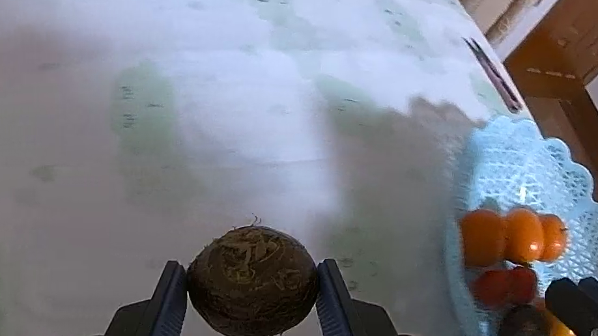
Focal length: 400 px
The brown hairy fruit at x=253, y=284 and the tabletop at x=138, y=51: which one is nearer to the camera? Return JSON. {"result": "brown hairy fruit"}
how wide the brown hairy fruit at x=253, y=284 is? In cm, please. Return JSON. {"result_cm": 3.7}
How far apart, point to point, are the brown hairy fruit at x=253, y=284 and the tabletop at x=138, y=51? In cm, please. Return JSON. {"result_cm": 21.2}
